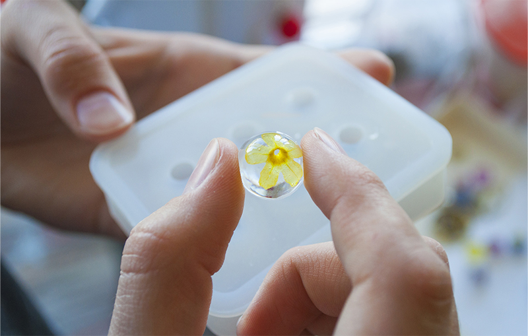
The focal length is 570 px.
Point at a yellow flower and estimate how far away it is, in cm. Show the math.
Location: (276, 160)
Endpoints: (252, 142), (299, 179)
Apparent size = sqrt((299 - 252)^2 + (179 - 142)^2) = 60 px
Physical size: about 1.4 cm
Distance = focal length * physical size / apparent size = 570 * 1.4 / 60 = 13.3 cm
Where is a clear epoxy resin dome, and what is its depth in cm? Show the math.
Location: (270, 165)
Endpoints: (255, 135), (286, 195)
Apparent size = sqrt((286 - 255)^2 + (195 - 135)^2) = 68 px
Physical size: about 1.6 cm
Distance = focal length * physical size / apparent size = 570 * 1.6 / 68 = 13.4 cm
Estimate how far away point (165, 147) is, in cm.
17.7
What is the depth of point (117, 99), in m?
0.186
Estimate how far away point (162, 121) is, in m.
0.182
